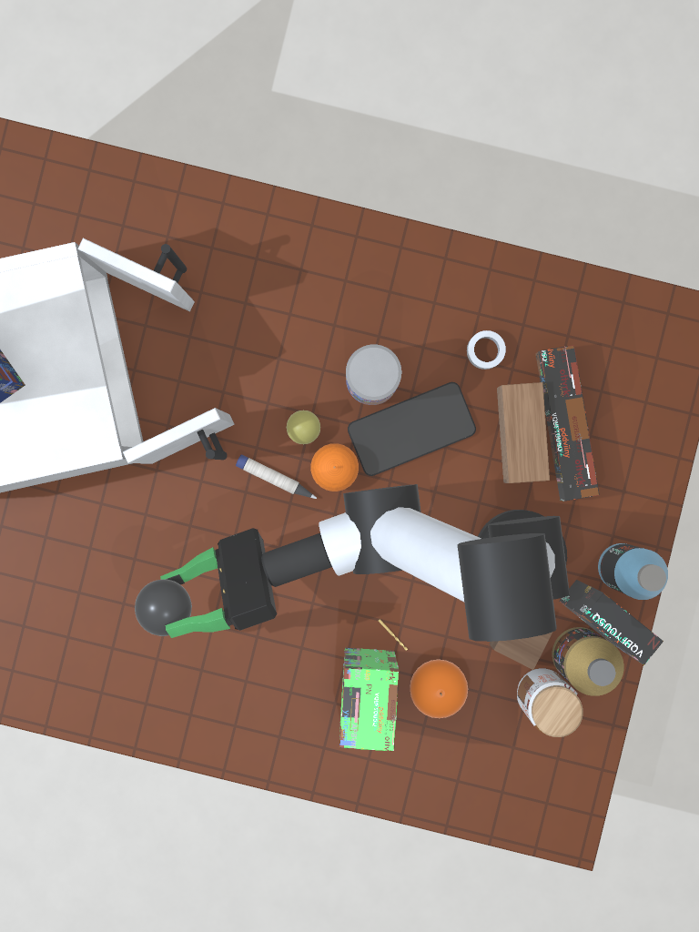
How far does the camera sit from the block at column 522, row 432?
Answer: 5.2 feet.
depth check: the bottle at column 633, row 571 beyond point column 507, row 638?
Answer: Yes.
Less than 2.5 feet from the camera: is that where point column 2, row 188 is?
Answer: No.
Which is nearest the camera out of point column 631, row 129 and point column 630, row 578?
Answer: Point column 630, row 578.
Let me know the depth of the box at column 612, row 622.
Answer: 4.8 feet.
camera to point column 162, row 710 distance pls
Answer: 5.4 feet.
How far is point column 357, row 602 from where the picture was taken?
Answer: 5.4 feet.
